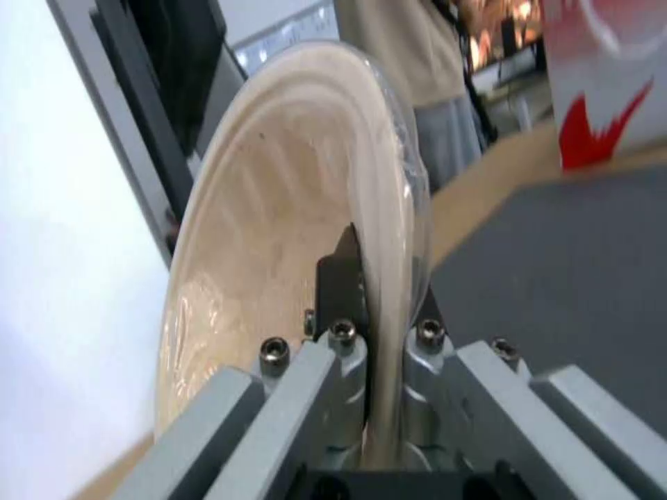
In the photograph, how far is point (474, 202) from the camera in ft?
2.10

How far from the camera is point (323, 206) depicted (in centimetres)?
18.0

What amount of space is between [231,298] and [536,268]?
1.112 ft

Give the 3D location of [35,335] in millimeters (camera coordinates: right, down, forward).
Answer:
(-448, 93, 500)

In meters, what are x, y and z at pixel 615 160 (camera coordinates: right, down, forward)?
(0.405, -0.099, 0.482)

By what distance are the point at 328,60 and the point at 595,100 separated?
507 millimetres

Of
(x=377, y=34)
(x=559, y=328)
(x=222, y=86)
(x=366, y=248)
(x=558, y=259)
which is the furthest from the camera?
(x=222, y=86)

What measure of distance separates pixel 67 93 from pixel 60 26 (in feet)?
0.27

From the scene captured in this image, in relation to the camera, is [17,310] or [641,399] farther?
[17,310]

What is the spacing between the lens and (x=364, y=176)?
12.6 cm

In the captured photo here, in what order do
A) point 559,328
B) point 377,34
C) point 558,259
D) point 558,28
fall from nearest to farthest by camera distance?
point 559,328
point 558,259
point 558,28
point 377,34

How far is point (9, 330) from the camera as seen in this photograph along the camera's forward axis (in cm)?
48.7

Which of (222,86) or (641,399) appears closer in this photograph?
(641,399)

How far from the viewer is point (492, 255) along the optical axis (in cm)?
44.7

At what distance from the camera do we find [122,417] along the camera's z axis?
54.7cm

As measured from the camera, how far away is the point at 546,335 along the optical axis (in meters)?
0.30

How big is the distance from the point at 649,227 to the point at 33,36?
0.81 meters

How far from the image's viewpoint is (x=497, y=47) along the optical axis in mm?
1628

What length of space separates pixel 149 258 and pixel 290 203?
47.1cm

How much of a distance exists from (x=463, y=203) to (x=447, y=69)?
1.895ft

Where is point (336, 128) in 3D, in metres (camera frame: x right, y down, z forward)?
(0.001, -0.040, 0.147)

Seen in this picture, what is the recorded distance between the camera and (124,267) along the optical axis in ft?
1.79

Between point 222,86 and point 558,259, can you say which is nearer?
point 558,259
